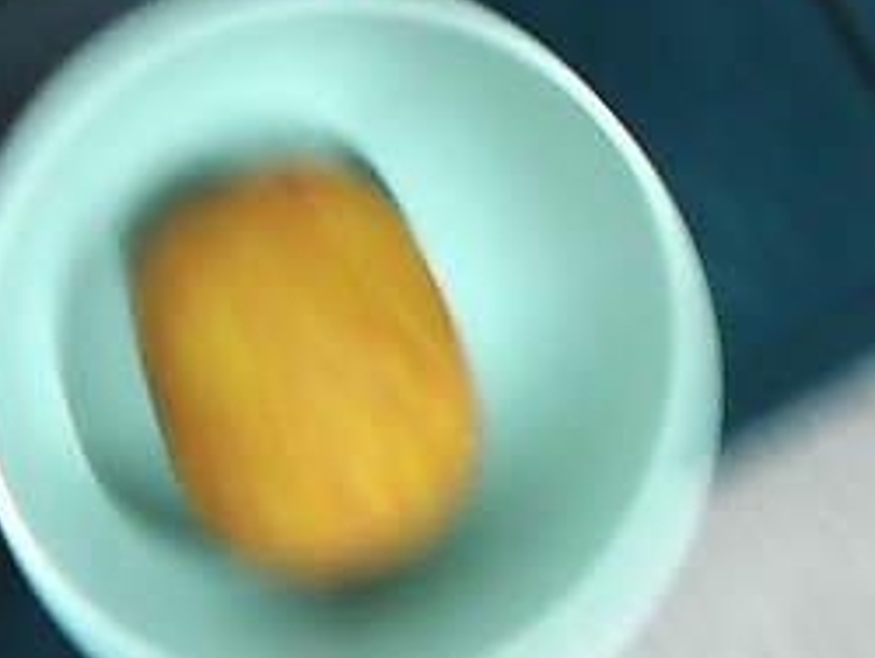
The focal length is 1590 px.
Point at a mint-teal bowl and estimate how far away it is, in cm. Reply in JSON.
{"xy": [551, 236], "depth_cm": 28.9}
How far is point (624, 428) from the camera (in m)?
0.273
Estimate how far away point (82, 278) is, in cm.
28.9
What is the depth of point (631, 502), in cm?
26.5
